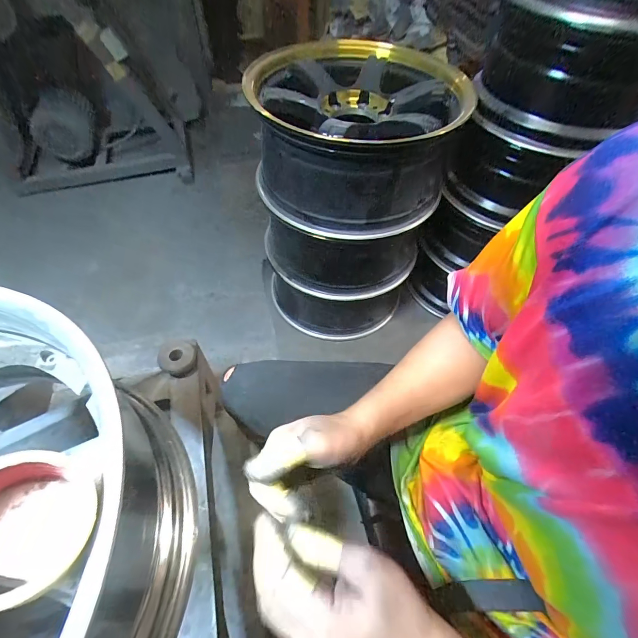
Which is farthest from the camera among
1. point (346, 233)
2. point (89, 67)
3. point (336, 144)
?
point (89, 67)

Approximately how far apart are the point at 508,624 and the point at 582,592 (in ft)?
0.377

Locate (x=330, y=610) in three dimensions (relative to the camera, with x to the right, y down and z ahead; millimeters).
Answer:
(7, 190, 218)

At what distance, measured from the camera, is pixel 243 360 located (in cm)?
104.8

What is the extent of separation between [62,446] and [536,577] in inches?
26.85

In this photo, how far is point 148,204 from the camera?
1370 millimetres

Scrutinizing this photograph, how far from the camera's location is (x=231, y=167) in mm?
1531

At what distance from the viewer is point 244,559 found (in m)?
0.786

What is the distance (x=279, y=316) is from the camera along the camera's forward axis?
113.1 centimetres

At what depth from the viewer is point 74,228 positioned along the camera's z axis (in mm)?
1371

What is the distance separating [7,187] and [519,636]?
1942mm

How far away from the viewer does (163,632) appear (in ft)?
1.398

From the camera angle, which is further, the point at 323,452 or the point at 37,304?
the point at 37,304

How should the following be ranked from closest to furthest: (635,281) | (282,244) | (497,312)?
1. (635,281)
2. (497,312)
3. (282,244)

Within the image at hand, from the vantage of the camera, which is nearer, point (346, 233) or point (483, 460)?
point (483, 460)

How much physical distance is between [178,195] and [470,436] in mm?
1447

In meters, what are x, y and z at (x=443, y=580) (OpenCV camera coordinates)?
(0.136, 0.287, 0.366)

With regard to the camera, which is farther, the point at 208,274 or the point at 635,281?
the point at 208,274

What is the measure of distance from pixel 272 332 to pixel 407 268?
465mm

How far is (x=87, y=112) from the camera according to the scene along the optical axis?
1.331 metres

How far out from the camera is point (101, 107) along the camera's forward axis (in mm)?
1320

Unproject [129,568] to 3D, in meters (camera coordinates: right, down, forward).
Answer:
(-0.247, 0.325, 0.435)

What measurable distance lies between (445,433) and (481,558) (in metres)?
0.130
